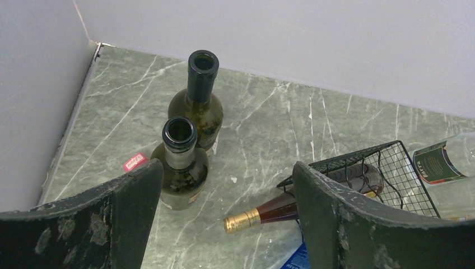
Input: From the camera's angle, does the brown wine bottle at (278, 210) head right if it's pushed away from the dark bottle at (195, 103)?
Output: yes
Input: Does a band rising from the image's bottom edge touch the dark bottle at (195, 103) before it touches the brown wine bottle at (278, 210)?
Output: no
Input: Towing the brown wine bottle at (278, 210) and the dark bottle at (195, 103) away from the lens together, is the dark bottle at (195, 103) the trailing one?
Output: yes
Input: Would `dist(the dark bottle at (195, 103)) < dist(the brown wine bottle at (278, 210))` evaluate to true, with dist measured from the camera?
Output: yes
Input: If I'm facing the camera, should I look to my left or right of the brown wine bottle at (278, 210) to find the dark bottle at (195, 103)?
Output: right
